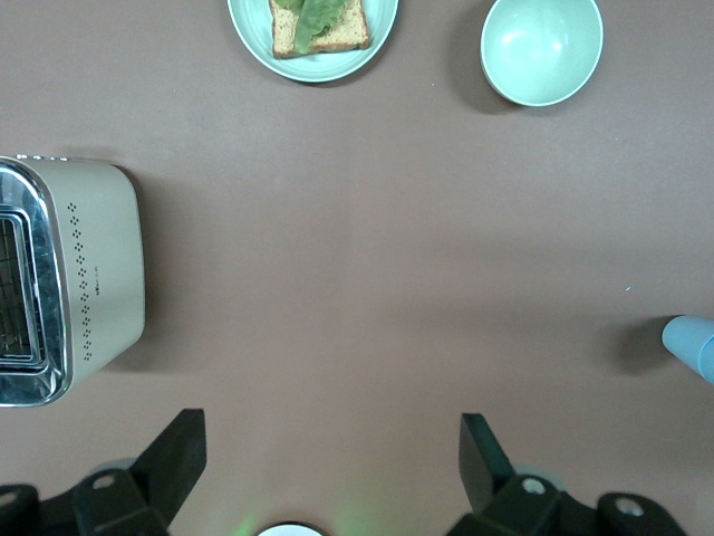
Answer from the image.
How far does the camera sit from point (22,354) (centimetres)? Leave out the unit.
43.4
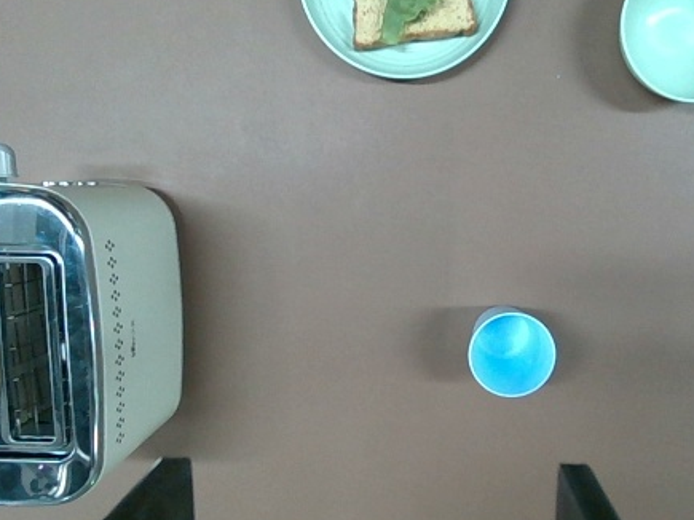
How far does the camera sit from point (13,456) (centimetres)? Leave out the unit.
50.9
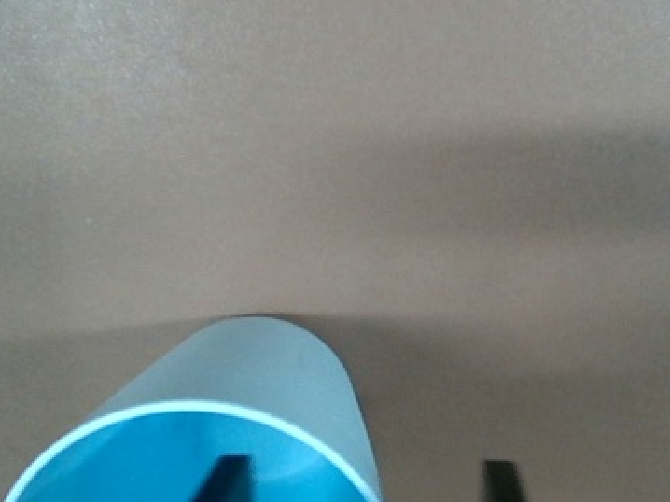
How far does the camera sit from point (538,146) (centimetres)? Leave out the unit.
19.8
